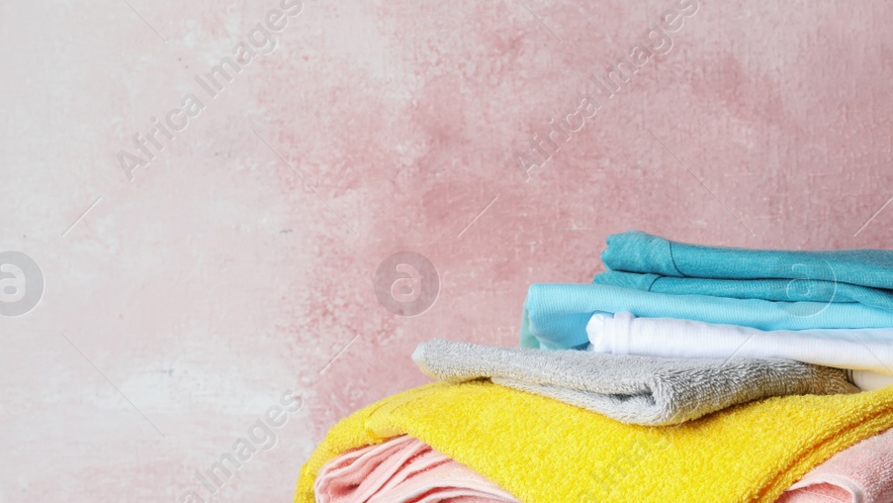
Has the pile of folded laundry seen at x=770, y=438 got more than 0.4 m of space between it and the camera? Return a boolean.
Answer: true
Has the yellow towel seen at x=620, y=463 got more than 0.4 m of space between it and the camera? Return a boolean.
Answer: true
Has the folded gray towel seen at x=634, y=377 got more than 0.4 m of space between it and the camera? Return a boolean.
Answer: true
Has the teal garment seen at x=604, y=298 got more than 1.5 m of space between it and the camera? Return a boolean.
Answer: false
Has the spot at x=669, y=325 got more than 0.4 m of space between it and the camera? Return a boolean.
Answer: true
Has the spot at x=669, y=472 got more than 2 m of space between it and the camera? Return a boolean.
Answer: false
